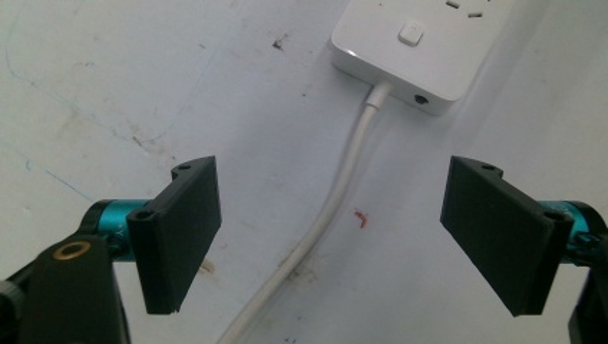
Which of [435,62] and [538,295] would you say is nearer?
[538,295]

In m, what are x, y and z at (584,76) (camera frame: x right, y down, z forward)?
(0.177, -0.060, 0.196)

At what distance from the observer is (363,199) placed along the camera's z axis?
205mm

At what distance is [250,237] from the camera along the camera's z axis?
21.2cm

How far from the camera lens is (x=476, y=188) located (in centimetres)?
9.3

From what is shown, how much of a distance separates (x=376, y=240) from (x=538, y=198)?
0.337 ft

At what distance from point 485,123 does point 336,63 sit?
10.5 centimetres

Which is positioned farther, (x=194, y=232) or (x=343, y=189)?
(x=343, y=189)

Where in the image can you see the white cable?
(337, 199)

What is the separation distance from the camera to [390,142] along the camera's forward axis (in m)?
0.207

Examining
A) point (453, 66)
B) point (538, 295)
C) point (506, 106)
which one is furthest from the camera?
point (506, 106)

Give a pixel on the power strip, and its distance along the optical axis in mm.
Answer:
[423,43], 182 mm

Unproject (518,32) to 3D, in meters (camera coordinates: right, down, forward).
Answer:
(0.142, -0.093, 0.204)

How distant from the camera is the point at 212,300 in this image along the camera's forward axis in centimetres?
21.1

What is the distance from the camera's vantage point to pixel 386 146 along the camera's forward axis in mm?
207

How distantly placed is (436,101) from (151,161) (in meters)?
0.199

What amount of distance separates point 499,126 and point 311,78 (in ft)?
0.418

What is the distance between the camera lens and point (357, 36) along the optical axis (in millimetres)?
187

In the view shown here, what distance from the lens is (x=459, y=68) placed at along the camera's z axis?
17.8 cm
